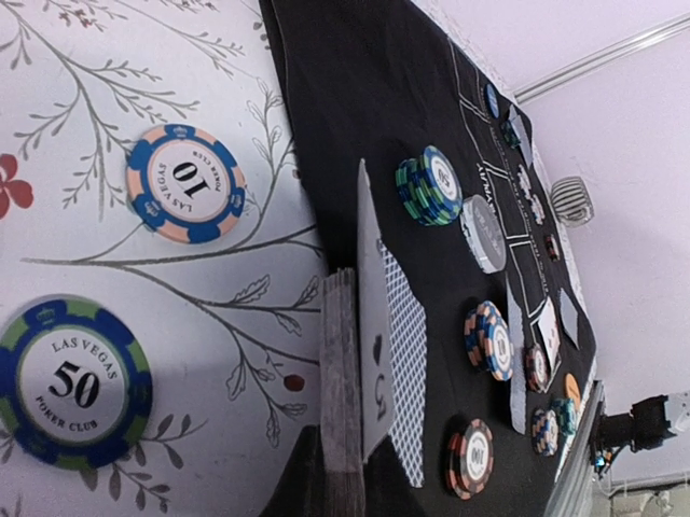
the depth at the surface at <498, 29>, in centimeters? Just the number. 60.0
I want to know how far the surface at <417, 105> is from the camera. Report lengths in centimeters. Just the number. 24.8
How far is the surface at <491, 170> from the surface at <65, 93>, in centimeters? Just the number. 35.2
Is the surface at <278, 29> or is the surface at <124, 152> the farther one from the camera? surface at <278, 29>
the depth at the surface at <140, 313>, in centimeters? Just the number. 8.3
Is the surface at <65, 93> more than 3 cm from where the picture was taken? yep
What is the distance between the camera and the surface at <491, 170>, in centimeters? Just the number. 34.3
